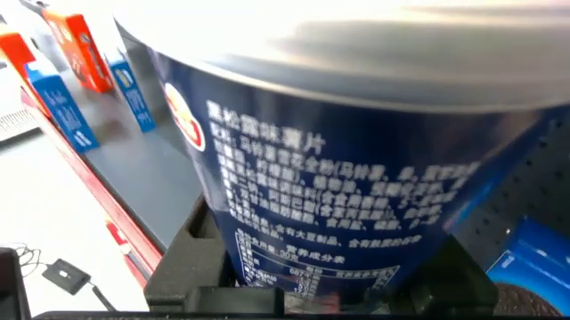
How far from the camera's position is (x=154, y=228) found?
40.5 centimetres

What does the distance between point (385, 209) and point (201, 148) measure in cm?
3.2

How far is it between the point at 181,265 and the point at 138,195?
1.399 ft

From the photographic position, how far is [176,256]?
0.08m

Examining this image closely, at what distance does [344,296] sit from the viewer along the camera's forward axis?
0.237ft

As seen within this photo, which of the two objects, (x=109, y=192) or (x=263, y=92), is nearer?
(x=263, y=92)

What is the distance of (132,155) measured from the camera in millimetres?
518

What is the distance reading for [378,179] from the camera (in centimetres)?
4.2

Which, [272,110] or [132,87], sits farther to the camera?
[132,87]

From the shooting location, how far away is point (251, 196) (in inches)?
2.00

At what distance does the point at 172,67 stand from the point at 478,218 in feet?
1.22

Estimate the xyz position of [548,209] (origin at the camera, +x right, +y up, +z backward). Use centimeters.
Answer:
(24.5, -4.6, -26.9)

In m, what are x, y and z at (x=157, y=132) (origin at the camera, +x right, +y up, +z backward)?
(-0.241, 0.051, -0.555)

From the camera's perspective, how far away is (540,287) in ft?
0.63

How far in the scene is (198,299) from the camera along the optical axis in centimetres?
6.5

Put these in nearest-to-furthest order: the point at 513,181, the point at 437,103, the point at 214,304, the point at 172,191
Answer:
the point at 437,103 < the point at 214,304 < the point at 513,181 < the point at 172,191

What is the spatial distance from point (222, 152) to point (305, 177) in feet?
0.05

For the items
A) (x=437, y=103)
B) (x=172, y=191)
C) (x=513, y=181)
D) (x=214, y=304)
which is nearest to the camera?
(x=437, y=103)

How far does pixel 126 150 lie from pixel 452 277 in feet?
1.85

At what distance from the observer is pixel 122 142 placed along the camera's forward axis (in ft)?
1.79

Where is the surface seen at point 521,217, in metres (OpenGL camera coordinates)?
(0.237, -0.058, -0.289)
